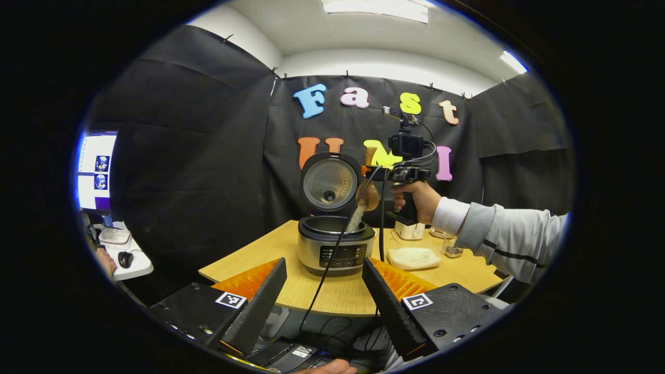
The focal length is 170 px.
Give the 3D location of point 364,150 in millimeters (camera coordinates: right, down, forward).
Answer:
(238, -290, 1097)

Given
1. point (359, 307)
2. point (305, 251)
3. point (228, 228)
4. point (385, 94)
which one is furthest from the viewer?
point (385, 94)

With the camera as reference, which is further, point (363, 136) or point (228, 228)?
point (363, 136)

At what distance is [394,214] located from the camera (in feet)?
1.14

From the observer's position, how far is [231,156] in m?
0.87

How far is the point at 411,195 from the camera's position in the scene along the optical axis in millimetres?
315

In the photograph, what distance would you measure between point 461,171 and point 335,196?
39.03 inches

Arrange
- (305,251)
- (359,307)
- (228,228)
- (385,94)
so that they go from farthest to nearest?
(385,94)
(228,228)
(305,251)
(359,307)

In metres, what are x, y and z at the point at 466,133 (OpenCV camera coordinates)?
(1.079, -0.484, 0.907)

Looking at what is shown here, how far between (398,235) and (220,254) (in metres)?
1.07

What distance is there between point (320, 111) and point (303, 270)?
3.702 feet

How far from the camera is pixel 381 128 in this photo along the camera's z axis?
108.7cm

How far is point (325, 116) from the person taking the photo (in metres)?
1.10

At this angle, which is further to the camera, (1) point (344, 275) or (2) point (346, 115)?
(2) point (346, 115)

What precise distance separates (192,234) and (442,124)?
73.17 inches

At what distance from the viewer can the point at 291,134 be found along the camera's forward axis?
1.10m

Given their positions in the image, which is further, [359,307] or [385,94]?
[385,94]

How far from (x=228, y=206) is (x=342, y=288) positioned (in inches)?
33.19

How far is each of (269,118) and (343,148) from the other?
616 mm

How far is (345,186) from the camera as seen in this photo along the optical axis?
66.1 centimetres

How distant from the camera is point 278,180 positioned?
1110 mm

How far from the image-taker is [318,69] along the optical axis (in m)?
1.15

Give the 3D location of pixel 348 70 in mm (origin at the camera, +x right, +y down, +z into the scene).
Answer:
(171, -1182, 1123)
